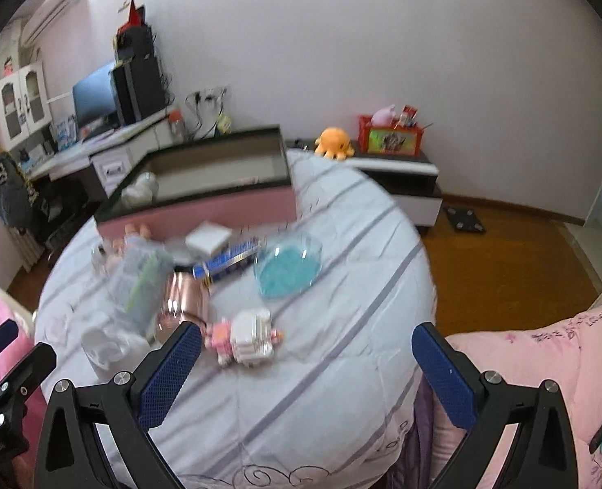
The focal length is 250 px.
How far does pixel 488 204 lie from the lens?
153.2 centimetres

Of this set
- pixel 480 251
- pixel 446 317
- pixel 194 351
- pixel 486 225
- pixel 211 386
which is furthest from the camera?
pixel 486 225

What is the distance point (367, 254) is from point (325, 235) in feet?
0.175

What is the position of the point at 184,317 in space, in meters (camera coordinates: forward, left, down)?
(0.174, 0.090, 0.056)

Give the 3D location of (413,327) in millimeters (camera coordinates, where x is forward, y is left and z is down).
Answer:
(193, -97, 71)

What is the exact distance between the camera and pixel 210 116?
1.323 meters

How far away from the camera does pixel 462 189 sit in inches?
59.11

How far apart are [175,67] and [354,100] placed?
109.2 centimetres

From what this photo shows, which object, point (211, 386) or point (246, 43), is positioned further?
point (246, 43)

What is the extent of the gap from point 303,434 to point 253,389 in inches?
1.97

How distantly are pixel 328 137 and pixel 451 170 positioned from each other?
926mm

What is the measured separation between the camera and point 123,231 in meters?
0.279

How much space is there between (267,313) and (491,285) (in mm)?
1333

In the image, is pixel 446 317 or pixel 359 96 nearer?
pixel 446 317

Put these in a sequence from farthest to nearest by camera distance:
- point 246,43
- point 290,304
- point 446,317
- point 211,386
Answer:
point 246,43 > point 446,317 > point 290,304 > point 211,386

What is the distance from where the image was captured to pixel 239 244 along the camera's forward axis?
28.2 cm

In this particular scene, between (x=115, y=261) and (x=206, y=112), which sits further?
(x=206, y=112)

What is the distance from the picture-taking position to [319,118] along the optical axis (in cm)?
132.6

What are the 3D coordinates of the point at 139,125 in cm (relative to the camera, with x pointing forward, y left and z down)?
(97.7, 81.7, -61.0)

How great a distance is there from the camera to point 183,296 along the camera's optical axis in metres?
0.187

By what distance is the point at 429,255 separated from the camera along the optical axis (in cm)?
121.8

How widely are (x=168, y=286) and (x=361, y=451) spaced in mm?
202

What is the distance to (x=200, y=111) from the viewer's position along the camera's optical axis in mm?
1301
